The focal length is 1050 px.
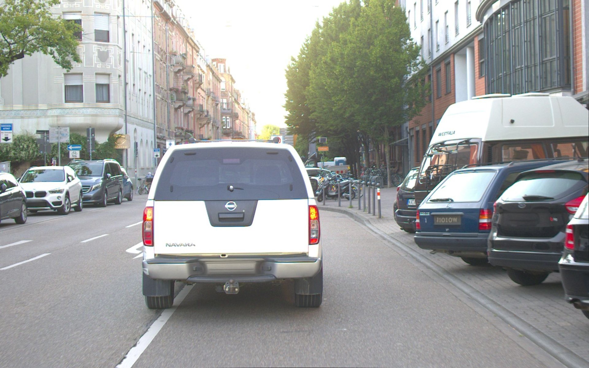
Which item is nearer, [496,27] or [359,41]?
[496,27]

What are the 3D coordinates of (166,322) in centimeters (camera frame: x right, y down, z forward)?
(-124, 138, 1028)

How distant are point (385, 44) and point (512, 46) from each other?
750 inches

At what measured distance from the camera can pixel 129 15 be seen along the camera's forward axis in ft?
215

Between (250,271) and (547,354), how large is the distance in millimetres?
2820

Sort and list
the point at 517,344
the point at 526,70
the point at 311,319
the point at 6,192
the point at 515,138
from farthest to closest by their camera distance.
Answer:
the point at 526,70, the point at 6,192, the point at 515,138, the point at 311,319, the point at 517,344

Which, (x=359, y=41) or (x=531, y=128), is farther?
(x=359, y=41)

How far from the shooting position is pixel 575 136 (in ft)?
56.9

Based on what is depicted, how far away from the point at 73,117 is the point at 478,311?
5419 cm

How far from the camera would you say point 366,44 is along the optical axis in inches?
2209

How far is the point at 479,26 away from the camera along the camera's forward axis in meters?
50.8

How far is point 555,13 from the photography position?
1318 inches

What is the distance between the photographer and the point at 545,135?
17093 millimetres

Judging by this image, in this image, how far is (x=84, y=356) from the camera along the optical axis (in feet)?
27.8

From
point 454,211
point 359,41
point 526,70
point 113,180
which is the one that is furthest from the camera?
point 359,41

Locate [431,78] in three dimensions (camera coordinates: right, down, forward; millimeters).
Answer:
(9302, -6750, 70359)

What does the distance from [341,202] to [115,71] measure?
28654mm

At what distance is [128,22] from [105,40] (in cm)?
322

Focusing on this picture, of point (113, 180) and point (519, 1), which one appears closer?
point (519, 1)

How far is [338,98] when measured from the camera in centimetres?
6467

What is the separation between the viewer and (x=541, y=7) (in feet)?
114

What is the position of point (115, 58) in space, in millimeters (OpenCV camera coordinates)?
(-10697, -7338, 63521)

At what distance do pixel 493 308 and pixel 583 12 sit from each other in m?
22.8
